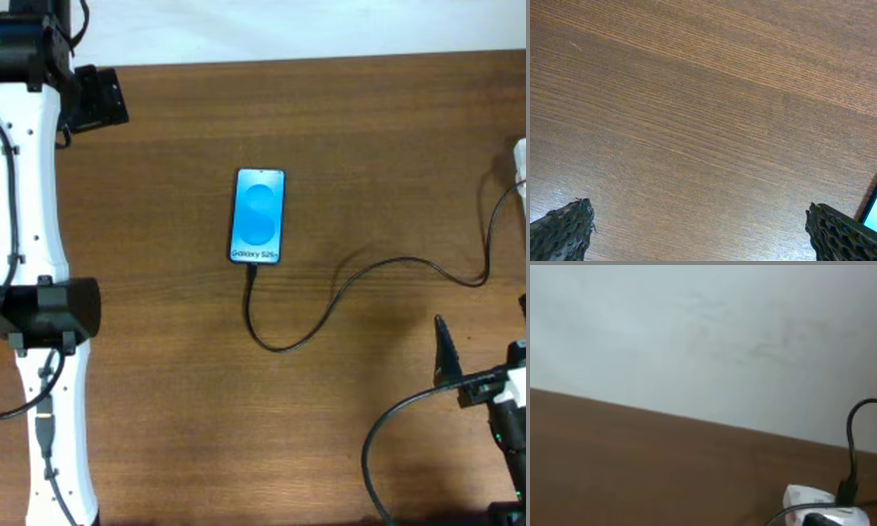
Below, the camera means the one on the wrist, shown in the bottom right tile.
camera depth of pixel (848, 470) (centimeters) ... 60.1
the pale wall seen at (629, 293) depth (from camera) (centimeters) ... 57.6
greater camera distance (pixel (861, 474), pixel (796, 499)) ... pixel (861, 474)
